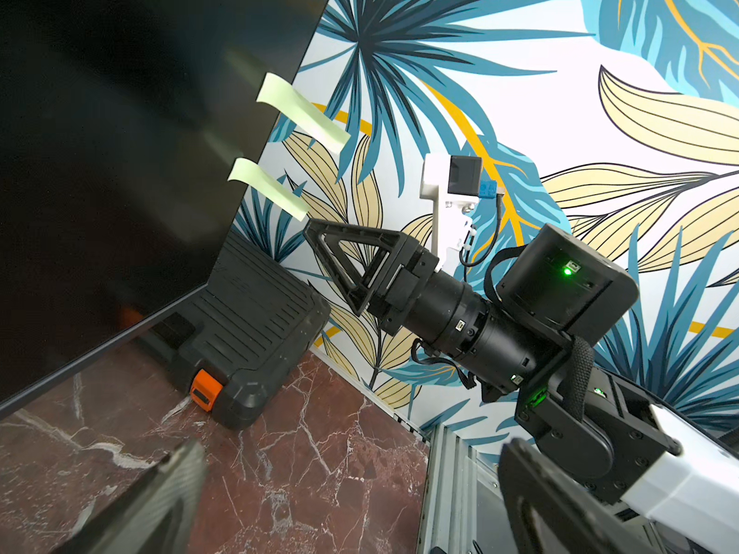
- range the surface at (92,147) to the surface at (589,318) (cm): 29.5
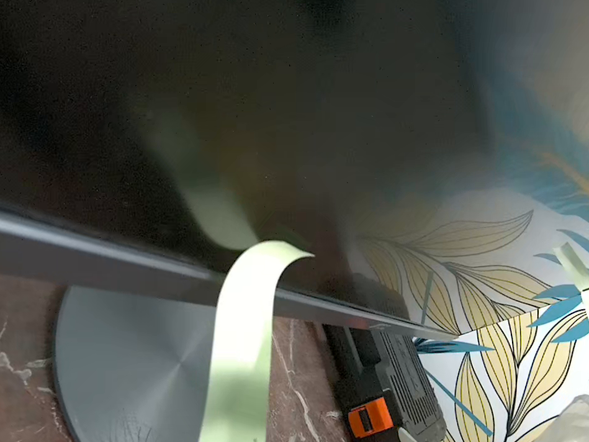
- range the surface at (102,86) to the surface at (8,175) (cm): 2.0
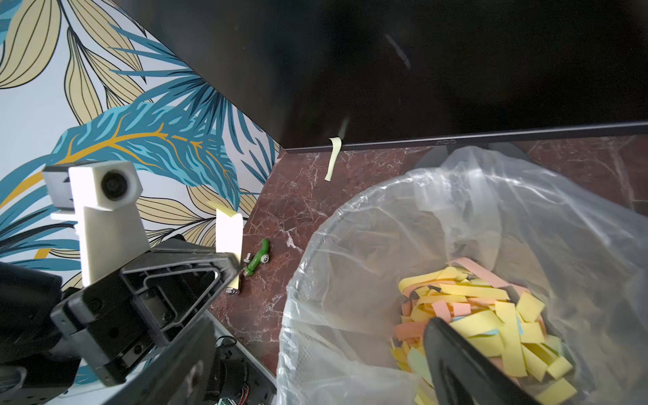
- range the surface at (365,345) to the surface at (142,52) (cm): 75.5
